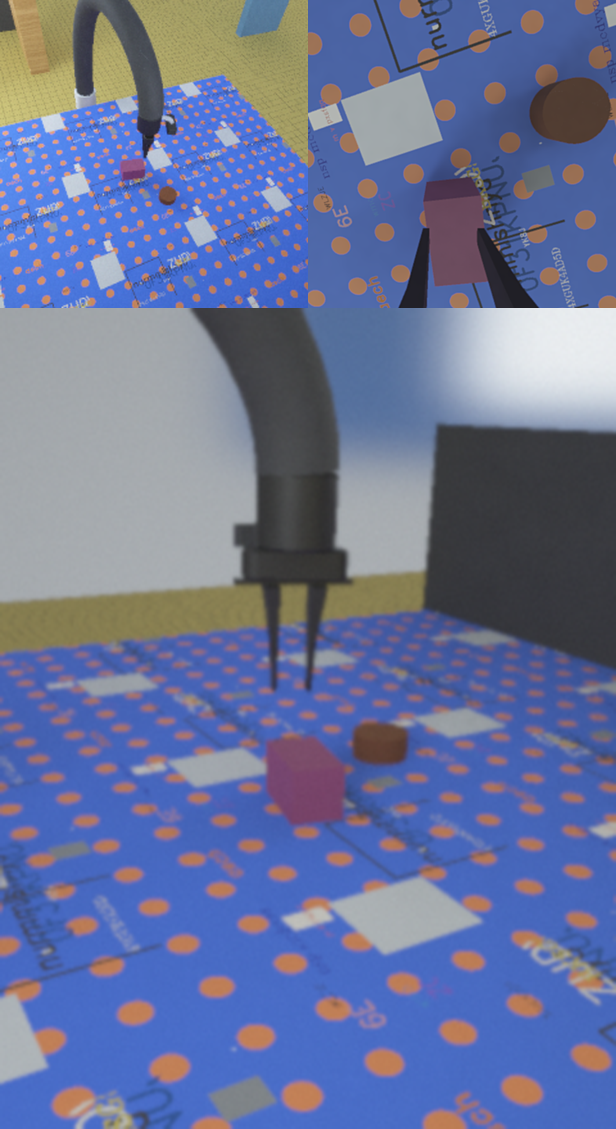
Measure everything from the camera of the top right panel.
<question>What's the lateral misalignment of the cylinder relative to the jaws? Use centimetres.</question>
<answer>right: 11.1 cm</answer>
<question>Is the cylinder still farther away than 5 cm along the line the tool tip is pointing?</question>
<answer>yes</answer>
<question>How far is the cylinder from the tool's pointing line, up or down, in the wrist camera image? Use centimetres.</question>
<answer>up: 7.8 cm</answer>
